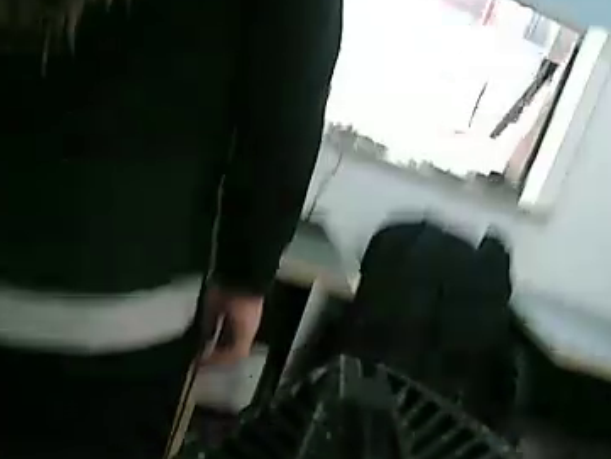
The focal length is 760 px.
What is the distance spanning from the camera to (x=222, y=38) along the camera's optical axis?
0.71 meters

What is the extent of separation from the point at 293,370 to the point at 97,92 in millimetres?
1541

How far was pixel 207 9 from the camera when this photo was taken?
2.272ft

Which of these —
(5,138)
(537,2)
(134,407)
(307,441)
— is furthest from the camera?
(537,2)

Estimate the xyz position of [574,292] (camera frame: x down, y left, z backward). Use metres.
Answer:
(0.192, -0.828, -2.270)

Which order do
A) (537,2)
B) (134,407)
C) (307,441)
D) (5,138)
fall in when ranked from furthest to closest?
(537,2) → (134,407) → (5,138) → (307,441)

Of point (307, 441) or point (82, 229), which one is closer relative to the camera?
point (307, 441)

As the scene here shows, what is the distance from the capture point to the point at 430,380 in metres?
2.04

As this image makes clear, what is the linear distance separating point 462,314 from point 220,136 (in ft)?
4.65

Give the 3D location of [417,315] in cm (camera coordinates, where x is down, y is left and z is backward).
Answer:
(23.5, -30.2, -204.8)

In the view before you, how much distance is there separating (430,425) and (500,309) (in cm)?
201.6

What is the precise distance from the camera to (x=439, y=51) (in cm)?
210.3

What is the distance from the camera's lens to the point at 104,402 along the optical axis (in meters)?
0.85

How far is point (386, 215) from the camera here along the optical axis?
7.143 ft

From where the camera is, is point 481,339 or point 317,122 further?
point 481,339

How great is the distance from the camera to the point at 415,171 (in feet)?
7.05

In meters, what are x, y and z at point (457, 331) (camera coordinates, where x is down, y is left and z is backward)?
(0.277, -0.414, -2.041)

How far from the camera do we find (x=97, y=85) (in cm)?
69.8

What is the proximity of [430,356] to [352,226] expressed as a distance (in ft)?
1.42

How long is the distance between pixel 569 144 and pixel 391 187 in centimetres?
53.3

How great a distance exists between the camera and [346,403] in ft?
0.41

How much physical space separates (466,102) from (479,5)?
259 millimetres

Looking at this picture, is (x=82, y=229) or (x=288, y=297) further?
(x=288, y=297)
